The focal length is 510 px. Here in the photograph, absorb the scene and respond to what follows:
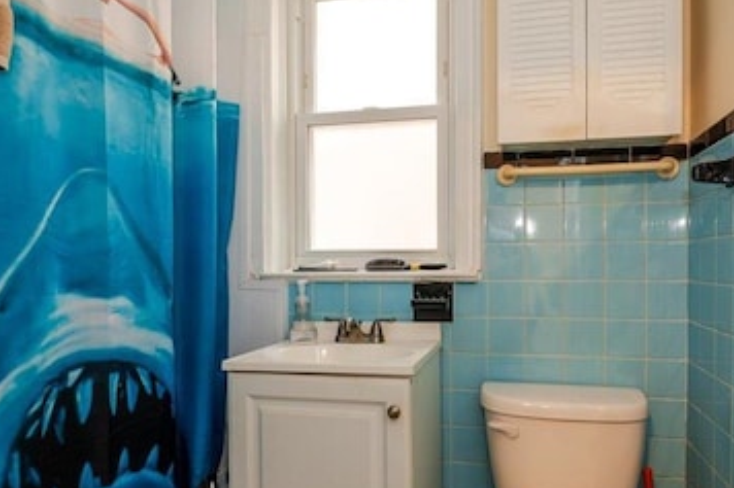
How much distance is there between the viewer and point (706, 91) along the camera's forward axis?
130 centimetres

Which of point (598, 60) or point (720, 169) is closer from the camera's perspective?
point (720, 169)

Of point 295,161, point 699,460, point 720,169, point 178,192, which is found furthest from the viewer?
point 295,161

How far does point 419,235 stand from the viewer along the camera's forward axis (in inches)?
69.6

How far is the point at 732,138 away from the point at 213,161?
4.45 ft

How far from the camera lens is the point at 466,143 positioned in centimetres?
160

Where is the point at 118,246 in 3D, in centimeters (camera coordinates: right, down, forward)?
(-59, 1, 128)

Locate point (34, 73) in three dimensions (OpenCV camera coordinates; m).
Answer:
(-0.66, -0.34, 1.08)

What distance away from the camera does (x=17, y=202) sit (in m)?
1.04

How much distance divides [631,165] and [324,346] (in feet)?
3.51

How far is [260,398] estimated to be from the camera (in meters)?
1.28

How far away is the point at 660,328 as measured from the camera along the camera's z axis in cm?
142

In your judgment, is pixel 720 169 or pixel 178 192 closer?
pixel 720 169

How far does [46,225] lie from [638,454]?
1498 millimetres

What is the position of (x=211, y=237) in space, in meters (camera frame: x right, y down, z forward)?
(-0.45, -0.01, 1.54)

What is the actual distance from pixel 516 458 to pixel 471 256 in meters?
0.60

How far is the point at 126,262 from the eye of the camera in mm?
1298

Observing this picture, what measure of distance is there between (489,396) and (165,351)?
2.93 feet

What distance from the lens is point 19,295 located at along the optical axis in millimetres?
1041

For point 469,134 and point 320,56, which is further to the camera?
point 320,56

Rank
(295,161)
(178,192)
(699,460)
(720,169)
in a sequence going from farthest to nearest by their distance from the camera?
(295,161) → (178,192) → (699,460) → (720,169)

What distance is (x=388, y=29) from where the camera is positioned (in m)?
1.86

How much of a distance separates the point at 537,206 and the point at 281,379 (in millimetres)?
899
